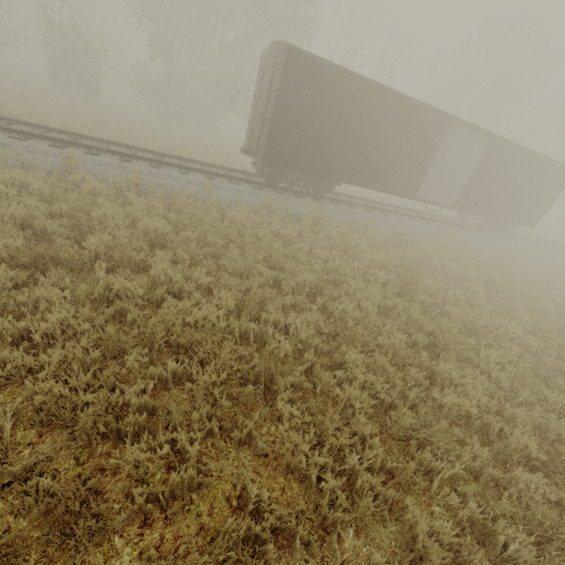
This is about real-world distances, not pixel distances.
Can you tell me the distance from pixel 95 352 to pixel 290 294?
395 cm

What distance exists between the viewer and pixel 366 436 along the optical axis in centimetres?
382

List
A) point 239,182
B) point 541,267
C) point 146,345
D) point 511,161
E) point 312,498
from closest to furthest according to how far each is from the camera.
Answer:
point 312,498, point 146,345, point 239,182, point 511,161, point 541,267

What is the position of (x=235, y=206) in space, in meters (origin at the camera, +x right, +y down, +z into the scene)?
(-1.73, -2.79, 10.34)

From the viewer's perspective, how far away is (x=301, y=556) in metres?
2.76

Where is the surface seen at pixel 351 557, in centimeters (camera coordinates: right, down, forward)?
(64, 252, 259)

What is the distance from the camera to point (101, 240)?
18.6 ft

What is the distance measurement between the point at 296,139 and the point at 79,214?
788 centimetres

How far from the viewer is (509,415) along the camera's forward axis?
15.7ft

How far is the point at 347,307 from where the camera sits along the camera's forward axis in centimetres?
580

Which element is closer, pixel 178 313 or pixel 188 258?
pixel 178 313

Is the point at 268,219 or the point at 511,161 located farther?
the point at 511,161

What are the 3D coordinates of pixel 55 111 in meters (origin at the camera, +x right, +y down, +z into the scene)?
(-12.06, -9.06, 14.98)

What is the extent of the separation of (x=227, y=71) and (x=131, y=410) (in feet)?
80.5

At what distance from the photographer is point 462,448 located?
4211mm

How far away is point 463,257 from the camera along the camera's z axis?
13.1 meters

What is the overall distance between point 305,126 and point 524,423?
10.5 meters

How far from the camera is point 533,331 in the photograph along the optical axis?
787cm

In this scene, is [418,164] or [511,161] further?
[511,161]

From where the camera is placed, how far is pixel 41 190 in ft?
23.8

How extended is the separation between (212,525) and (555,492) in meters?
4.51

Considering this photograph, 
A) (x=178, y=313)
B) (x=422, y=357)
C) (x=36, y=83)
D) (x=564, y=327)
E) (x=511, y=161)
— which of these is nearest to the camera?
(x=178, y=313)
